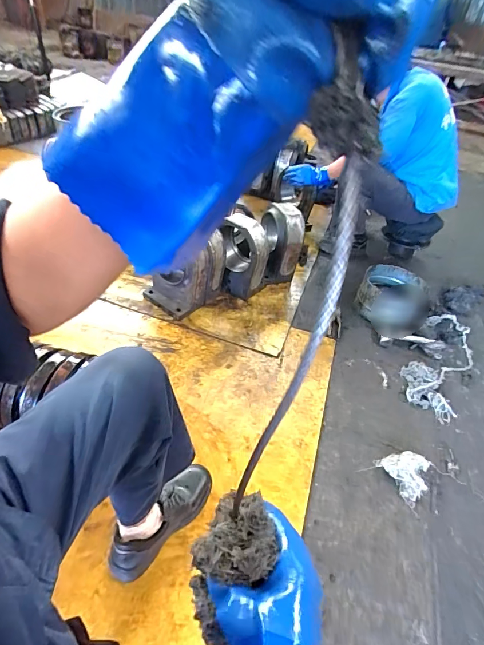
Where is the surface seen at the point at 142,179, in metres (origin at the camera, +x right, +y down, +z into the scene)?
(-0.053, -0.077, 0.196)

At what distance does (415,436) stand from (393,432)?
64mm

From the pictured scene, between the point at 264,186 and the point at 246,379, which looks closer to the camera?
the point at 246,379

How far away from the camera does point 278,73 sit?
171 millimetres

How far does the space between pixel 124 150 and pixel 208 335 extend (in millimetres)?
1181

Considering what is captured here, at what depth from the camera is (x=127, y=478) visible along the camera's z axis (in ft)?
1.999

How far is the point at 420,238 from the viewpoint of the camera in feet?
5.976

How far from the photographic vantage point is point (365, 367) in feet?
4.299

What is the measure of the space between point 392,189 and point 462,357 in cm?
77.9

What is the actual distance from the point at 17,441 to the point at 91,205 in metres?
0.364

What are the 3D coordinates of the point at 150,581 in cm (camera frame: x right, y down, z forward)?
(-19.2, 54.7, 76.9)

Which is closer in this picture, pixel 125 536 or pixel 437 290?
pixel 125 536

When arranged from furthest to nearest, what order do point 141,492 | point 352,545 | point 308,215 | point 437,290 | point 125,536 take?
point 308,215 > point 437,290 > point 352,545 > point 125,536 > point 141,492

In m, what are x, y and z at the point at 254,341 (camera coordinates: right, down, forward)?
(0.048, 0.072, 1.372)

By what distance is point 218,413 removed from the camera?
111.0 centimetres

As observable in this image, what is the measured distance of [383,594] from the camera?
2.588 ft

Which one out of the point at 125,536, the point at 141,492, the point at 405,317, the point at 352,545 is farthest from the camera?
the point at 405,317

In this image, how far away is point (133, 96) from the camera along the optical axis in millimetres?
183

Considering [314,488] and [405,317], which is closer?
[314,488]

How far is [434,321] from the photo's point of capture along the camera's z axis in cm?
150.0

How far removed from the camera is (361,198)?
5.626 feet

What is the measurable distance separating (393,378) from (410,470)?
375mm

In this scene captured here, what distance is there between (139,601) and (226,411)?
50.4 centimetres
